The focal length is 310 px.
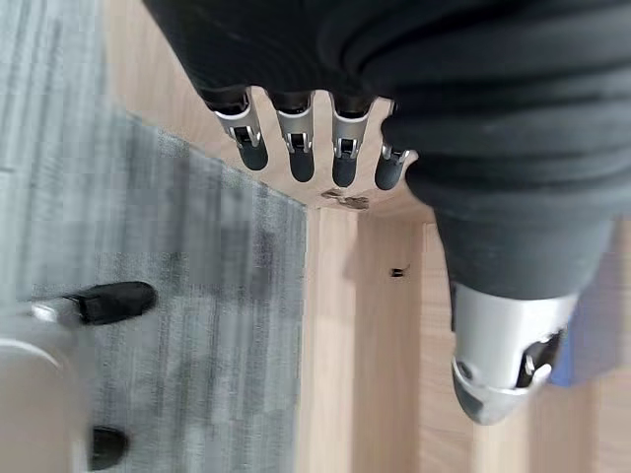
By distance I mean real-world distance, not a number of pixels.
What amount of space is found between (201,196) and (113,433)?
449 mm

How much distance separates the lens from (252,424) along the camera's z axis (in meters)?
0.66

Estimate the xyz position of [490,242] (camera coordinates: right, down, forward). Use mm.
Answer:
(31, -2, 58)

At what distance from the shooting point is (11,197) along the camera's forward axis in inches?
19.03

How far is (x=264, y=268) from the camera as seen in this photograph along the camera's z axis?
699 mm

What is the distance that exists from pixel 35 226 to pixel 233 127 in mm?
550

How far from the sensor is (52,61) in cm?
52.5

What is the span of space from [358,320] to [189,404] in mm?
386

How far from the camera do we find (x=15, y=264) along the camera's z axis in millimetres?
480

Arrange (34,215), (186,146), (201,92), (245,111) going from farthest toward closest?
1. (186,146)
2. (34,215)
3. (245,111)
4. (201,92)

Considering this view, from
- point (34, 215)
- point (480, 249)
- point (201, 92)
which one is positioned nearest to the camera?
point (480, 249)

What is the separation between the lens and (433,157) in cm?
6.1

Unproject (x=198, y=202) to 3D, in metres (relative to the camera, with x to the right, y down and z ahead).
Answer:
(-0.251, -0.105, 0.626)

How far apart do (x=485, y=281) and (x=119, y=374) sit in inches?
25.46

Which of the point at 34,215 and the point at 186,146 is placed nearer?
the point at 34,215

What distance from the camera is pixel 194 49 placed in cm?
7.0

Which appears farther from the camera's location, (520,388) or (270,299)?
(270,299)

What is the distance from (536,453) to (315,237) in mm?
494

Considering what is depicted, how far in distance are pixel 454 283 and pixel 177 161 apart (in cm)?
65.3

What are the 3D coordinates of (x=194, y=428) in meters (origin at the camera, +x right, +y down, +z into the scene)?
(-0.248, 0.335, 0.600)

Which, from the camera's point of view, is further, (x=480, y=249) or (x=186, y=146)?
(x=186, y=146)

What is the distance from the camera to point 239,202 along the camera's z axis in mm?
673

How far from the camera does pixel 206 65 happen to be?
75mm
